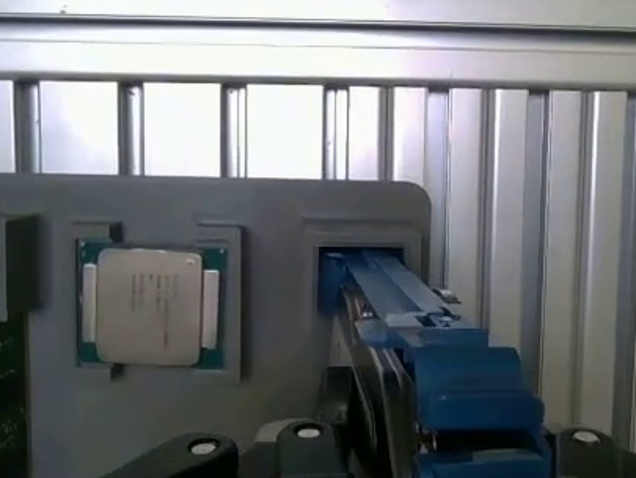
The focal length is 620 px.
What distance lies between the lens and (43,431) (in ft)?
0.818

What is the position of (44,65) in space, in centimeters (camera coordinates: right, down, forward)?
(-10.5, -6.7, 23.9)

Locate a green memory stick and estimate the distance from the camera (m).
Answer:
[2,387], 0.233 m

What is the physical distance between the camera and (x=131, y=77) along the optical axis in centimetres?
23.9

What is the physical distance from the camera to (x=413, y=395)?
4.30 inches

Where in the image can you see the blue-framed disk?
(437, 370)

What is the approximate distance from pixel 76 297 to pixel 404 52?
15.4cm

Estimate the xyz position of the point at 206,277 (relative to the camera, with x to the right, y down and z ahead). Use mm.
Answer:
(-40, 14, 226)

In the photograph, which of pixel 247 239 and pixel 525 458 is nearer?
pixel 525 458

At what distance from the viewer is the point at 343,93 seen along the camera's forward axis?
238 mm

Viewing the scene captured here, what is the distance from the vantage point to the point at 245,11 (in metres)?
0.233

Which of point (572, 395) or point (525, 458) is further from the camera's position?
point (572, 395)

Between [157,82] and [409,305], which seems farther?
[157,82]

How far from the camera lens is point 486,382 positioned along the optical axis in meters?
0.104

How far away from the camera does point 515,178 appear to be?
240 mm

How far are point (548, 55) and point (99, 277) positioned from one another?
190 millimetres

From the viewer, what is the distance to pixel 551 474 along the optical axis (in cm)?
9.3

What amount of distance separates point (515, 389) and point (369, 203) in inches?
5.40

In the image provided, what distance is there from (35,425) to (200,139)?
128 millimetres

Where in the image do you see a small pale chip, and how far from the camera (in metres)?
[151,305], 0.227 metres
